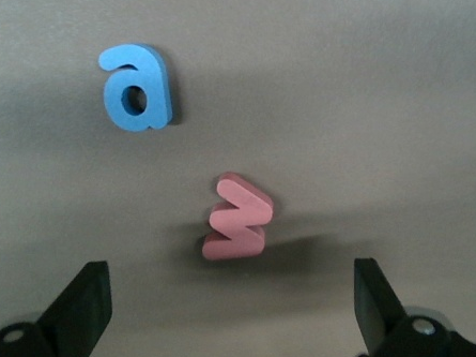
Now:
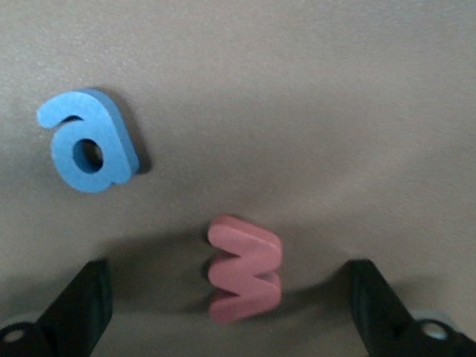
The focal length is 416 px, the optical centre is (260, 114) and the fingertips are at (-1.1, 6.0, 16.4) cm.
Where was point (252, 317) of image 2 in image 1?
[239, 258]
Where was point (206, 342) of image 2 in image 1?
[193, 273]
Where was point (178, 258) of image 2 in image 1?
[187, 199]
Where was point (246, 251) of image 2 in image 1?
[245, 205]
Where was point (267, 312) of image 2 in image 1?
[251, 256]
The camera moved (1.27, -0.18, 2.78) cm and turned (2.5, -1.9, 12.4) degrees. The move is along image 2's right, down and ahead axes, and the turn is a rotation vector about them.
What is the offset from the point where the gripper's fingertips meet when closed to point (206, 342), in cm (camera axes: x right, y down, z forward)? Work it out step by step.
In image 1: (193, 273)
Lens distortion: small
Corrected for the turn = (193, 273) rotated by (-2.5, 1.9, -12.4) degrees = (244, 303)
Parallax in y = 303 − 342 = -39 px
Pixels from centre = 303 − 114 = 189 px
Depth = (focal length × move down − pixels from centre × move ahead) / parallax = (416 × (-0.18) − 189 × 2.78) / (-39) = (-74.88 − 525.42) / (-39) = -600.3 / (-39) = 15.4 cm
Right of the camera = (x − centre x) × depth / focal length = (206 − 260) × 15.4 / 416 = -2.0 cm
Down from the camera = (y − centre y) × depth / focal length = (342 − 114) × 15.4 / 416 = 8.4 cm
Offset = (right, down, depth) − fingertips = (-2.0, 8.4, 15.4) − (-1.1, 6.0, 16.4) = (-0.9, 2.4, -1.0) cm
Between the fingers? no
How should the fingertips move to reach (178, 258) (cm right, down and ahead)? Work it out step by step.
In image 1: (187, 199)
Lens distortion: small
Corrected for the turn = (187, 199) rotated by (-2.5, 1.9, -12.4) degrees = (222, 230)
Parallax in x = 222 − 178 = 44 px
Pixels from centre = 222 − 260 = -38 px
Depth = (focal length × move right − pixels from centre × move ahead) / parallax = (416 × 1.27 − (-38) × 2.78) / 44 = (528.32 − (-105.64)) / 44 = 633.96 / 44 = 14.4 cm
Right of the camera = (x − centre x) × depth / focal length = (178 − 260) × 14.4 / 416 = -2.8 cm
Down from the camera = (y − centre y) × depth / focal length = (258 − 114) × 14.4 / 416 = 5.0 cm
Offset = (right, down, depth) − fingertips = (-2.8, 5.0, 14.4) − (-1.1, 6.0, 16.4) = (-1.7, -1.0, -2.0) cm
Between the fingers? maybe
